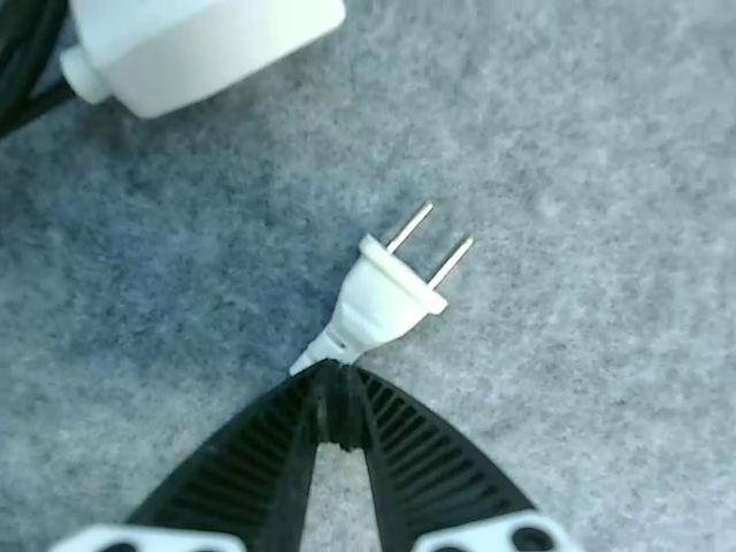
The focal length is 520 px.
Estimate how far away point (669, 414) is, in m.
0.140
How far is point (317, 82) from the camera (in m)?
0.126
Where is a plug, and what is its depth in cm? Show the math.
Position in the image: (385, 297)
Opposite edges: (344, 280), (418, 321)
Span in the image = sqrt((418 - 344)^2 + (321 - 280)^2) = 85 px
Real span: about 2.1 cm
Distance = focal length * real span / span in the image = 520 * 2.1 / 85 = 12.8 cm
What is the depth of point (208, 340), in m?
0.131
